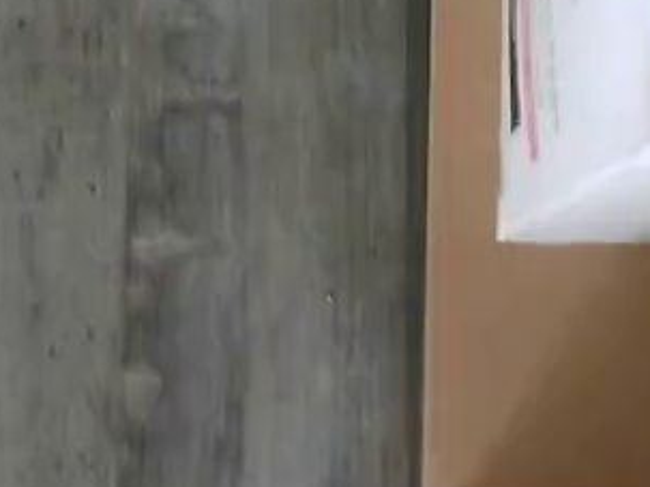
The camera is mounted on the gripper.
3D dist pixel <447, 464> to pixel <541, 282>: 6cm
3D dist pixel <325, 357> to pixel <503, 217>: 10cm
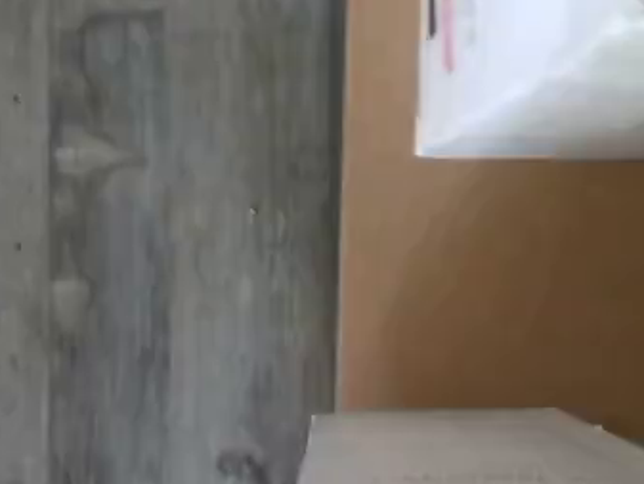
3D dist pixel <188, 328> to pixel <153, 127>: 7cm
3D dist pixel <444, 171> to pixel <614, 345>: 7cm
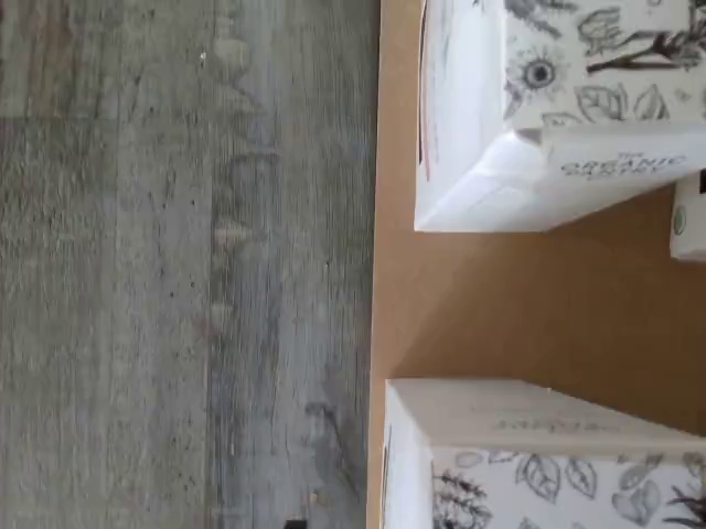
3D dist pixel <645, 400> to pixel <198, 57>: 31cm
3D dist pixel <400, 255> to pixel <590, 143>: 18cm
